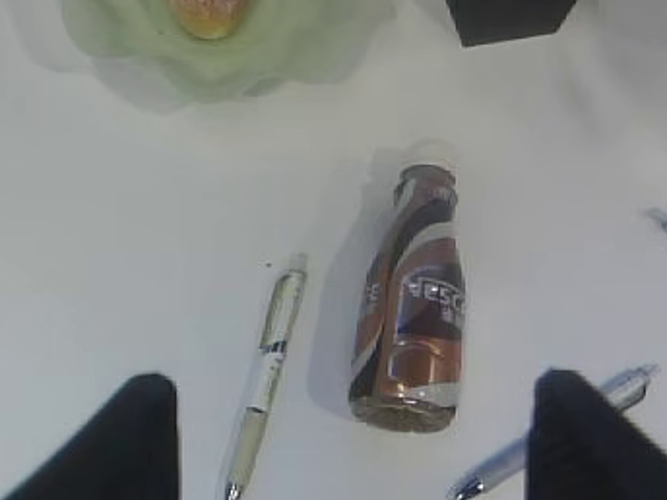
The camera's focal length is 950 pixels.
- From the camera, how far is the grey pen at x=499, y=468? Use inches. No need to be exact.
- ~21 inches
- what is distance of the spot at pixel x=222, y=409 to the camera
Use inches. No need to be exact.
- ~20 inches
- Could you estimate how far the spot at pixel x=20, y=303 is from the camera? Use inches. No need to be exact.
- ~21 inches
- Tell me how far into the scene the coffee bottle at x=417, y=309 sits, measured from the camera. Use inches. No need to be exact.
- ~20 inches
